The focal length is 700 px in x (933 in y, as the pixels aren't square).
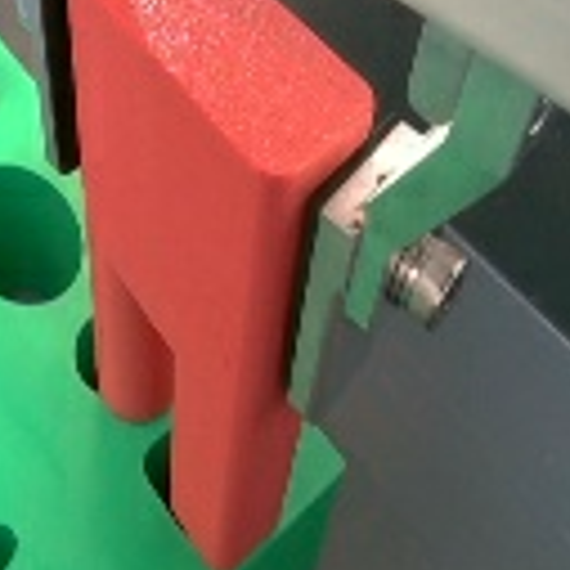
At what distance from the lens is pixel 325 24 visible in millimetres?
347

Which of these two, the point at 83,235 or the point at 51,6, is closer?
the point at 51,6

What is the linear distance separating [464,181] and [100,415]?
0.410 ft

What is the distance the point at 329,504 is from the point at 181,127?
0.369 feet

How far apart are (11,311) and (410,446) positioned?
146 mm

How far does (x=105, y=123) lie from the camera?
0.138 metres

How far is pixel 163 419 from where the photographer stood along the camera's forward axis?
0.196 metres

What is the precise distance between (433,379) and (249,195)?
0.185 metres

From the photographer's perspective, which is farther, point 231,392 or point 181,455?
point 181,455

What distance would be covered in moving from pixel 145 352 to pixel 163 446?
1.06 inches

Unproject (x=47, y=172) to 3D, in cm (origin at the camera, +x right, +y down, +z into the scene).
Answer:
(-8.4, -3.0, 24.1)

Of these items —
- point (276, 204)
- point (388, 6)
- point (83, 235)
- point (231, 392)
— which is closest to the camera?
point (276, 204)

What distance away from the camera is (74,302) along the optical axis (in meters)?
0.213

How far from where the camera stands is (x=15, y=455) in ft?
0.600

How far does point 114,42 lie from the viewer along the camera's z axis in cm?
12.6

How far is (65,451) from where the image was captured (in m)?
0.186

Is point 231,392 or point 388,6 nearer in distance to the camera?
point 231,392

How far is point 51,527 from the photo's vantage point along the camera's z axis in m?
0.174

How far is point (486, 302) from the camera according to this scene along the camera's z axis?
0.303 metres

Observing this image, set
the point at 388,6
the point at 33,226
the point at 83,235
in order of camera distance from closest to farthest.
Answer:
the point at 83,235
the point at 33,226
the point at 388,6

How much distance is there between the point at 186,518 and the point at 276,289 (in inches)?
2.92

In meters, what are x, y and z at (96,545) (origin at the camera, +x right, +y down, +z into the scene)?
(-0.049, 0.051, 0.173)

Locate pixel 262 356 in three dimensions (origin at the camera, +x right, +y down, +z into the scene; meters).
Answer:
(-0.004, 0.010, 0.129)
